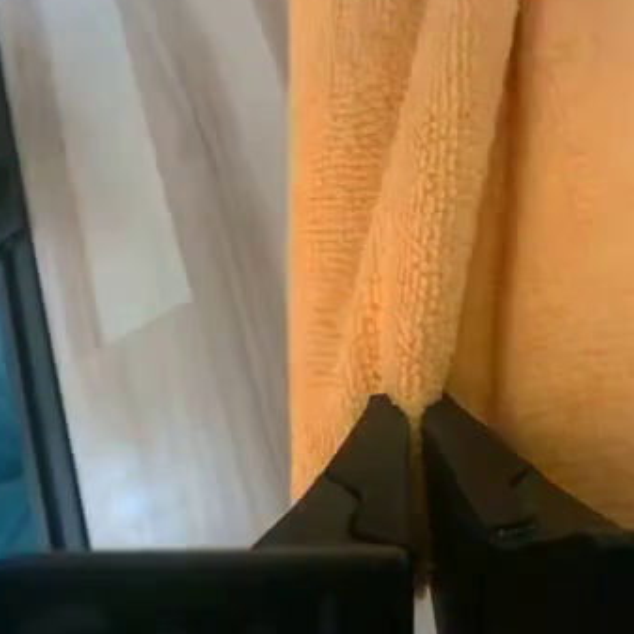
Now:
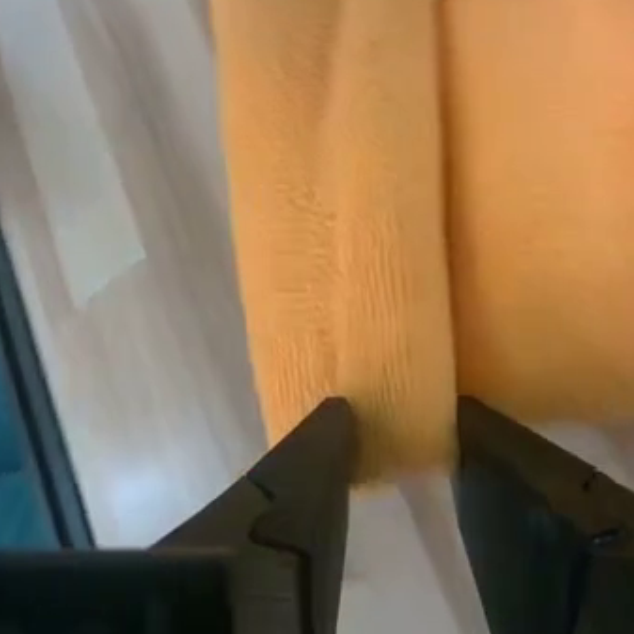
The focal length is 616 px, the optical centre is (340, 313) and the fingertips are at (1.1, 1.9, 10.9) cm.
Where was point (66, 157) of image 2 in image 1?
[114, 182]
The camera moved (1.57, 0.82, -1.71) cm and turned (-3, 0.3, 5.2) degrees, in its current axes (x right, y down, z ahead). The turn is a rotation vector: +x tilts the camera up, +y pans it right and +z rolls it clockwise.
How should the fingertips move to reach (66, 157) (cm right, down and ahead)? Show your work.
Match in image 1: (114, 182)
Lens distortion: small
Corrected for the turn = (114, 182) rotated by (3, -0.3, -5.2) degrees = (95, 169)
Disparity in x = 95 − 66 = 29 px
Pixels from centre = 95 − 340 = -245 px
Depth = (focal length × move right − pixels from centre × move ahead) ÷ disparity = (616 × 1.57 − (-245) × (-1.71)) ÷ 29 = (967.12 − 418.95) ÷ 29 = 548.17 ÷ 29 = 18.9 cm
Right of the camera = (x − centre x) × depth ÷ focal length = (66 − 340) × 18.9 ÷ 616 = -8.4 cm
Down from the camera = (y − centre y) × depth ÷ focal length = (157 − 313) × 18.9 ÷ 616 = -4.8 cm
From the fingertips = (right, down, depth) − fingertips = (-8.4, -4.8, 18.9) − (1.1, 1.9, 10.9) = (-9.5, -6.7, 8.0) cm
Is that point where the fingertips would close? no
